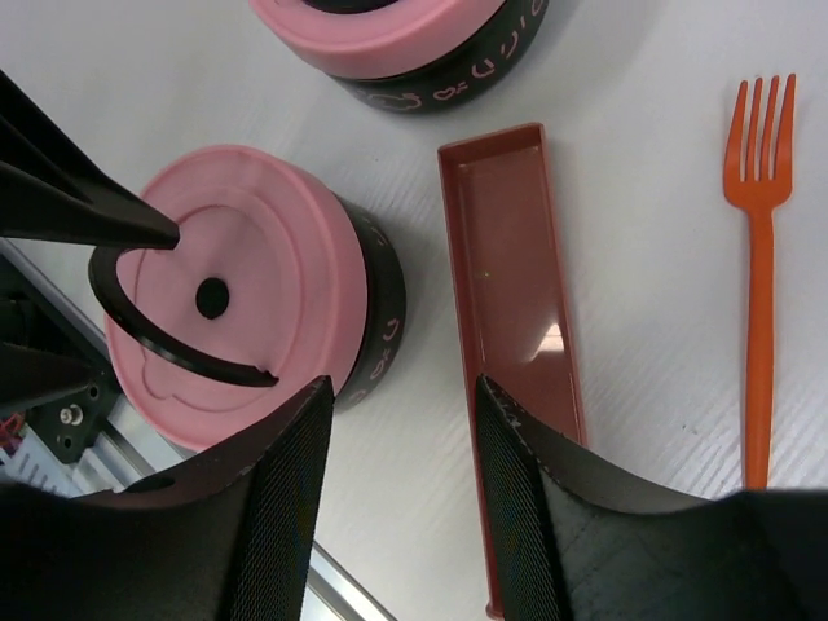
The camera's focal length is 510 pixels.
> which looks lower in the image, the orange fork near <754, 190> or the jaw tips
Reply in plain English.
In the image, the jaw tips appear lower than the orange fork near <754, 190>.
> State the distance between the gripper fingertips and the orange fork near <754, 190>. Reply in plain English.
I estimate 16.0 cm.
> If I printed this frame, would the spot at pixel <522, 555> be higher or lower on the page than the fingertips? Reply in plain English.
The spot at pixel <522, 555> is lower in the frame.
